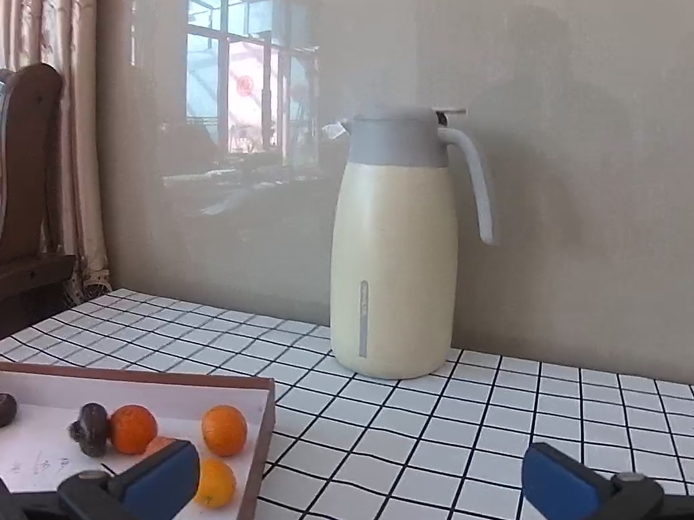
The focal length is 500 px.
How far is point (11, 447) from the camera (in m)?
0.356
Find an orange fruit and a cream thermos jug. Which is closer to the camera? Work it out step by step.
Orange fruit: pixel (223, 425), depth ≈ 37.0 cm
Cream thermos jug: pixel (394, 225), depth ≈ 46.5 cm
Comparison: 37.0 < 46.5
Answer: orange fruit
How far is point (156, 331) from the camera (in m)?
0.619
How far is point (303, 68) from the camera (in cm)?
58.3
